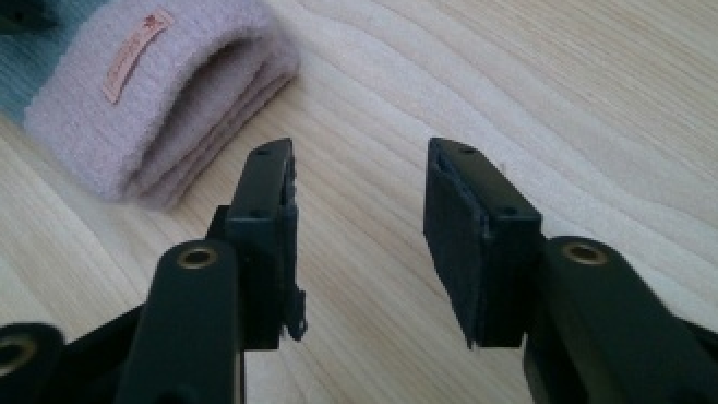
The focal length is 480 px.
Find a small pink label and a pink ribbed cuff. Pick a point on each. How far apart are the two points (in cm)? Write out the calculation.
Small pink label: at (158, 20), depth ~ 14.6 cm
Pink ribbed cuff: at (136, 145), depth ~ 13.9 cm
Offset in the image plane ~ 3.8 cm
Depth offset = 14.6 - 13.9 = 0.7 cm
Straight-line distance = sqrt(offset in the image plane**2 + depth offset**2) = sqrt(3.8**2 + 0.7**2) = 3.9 cm
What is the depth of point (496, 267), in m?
0.07
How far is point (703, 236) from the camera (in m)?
0.15
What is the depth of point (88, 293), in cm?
16.1
